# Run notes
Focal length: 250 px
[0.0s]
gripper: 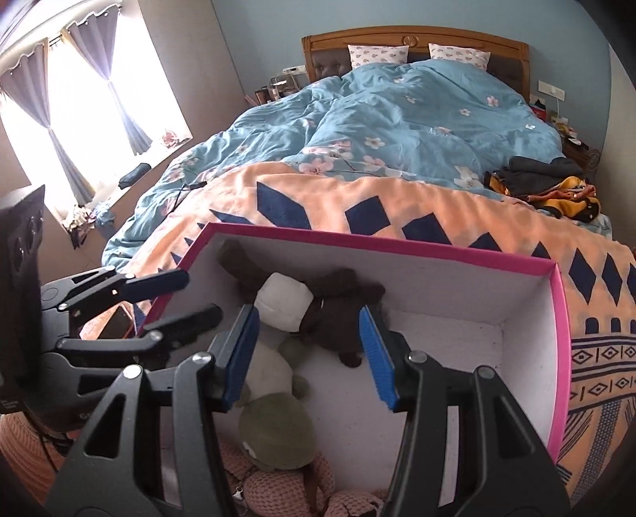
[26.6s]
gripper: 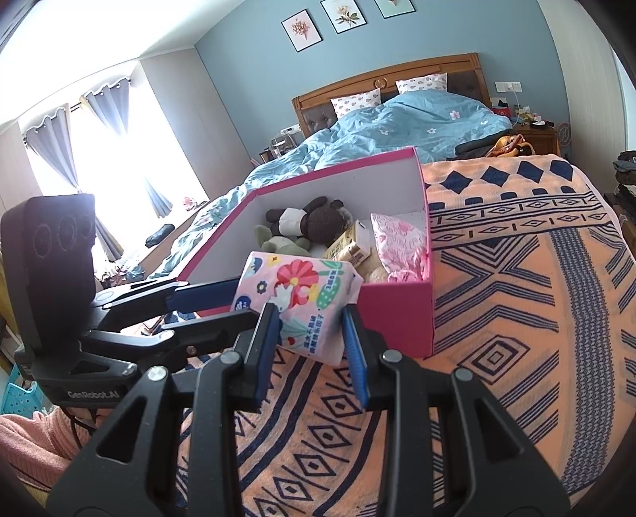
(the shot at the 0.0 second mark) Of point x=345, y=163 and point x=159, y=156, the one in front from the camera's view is point x=345, y=163.
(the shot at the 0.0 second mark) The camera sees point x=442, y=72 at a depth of 95 cm.
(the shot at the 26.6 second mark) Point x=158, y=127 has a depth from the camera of 202 cm.
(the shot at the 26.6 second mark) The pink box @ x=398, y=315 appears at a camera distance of 16 cm.
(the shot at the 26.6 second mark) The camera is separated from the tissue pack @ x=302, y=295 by 13 cm.
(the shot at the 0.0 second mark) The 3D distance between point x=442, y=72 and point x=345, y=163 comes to 116 cm.
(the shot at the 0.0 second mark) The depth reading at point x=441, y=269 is 15 cm.
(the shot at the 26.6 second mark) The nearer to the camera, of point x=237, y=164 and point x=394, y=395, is point x=394, y=395.
